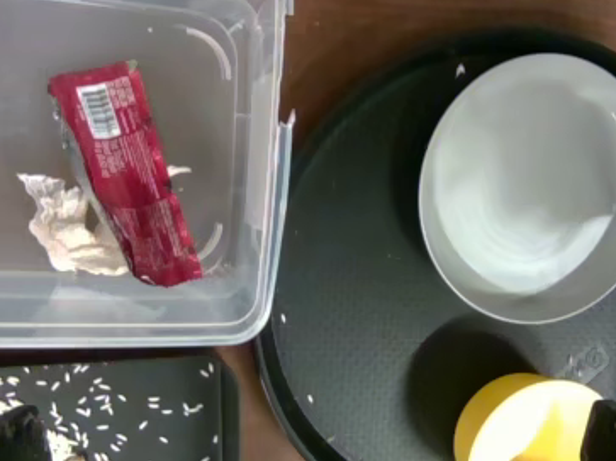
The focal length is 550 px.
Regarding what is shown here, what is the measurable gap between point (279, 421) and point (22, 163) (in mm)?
229

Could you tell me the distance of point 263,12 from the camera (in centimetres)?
26.2

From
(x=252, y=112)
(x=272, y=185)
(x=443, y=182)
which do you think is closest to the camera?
(x=272, y=185)

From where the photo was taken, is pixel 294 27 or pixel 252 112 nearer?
pixel 252 112

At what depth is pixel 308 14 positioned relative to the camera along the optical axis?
1.176 feet

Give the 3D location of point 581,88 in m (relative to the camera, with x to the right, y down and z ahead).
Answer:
(0.194, -0.101, 0.386)

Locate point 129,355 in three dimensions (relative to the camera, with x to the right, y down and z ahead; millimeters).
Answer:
(-116, 82, 361)

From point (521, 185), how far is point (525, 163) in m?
0.016

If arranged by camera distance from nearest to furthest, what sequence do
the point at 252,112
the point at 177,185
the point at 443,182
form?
the point at 252,112
the point at 177,185
the point at 443,182

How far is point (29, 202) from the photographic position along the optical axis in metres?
0.338

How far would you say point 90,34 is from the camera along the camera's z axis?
0.333m

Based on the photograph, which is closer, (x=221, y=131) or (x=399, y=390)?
(x=221, y=131)

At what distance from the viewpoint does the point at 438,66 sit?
14.72 inches

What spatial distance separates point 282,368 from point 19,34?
26.4 cm

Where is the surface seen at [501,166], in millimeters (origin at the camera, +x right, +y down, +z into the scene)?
(138, -45, 391)

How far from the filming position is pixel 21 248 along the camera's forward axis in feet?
1.116

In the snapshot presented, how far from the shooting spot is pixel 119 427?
0.364 metres

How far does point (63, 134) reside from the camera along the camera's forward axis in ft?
1.066

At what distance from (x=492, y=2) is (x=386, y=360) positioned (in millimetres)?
263

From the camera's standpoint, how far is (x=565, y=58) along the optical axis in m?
0.369

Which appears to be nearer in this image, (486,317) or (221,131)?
(221,131)

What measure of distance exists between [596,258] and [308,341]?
22.7 centimetres

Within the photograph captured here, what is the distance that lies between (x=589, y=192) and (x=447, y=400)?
0.189 metres
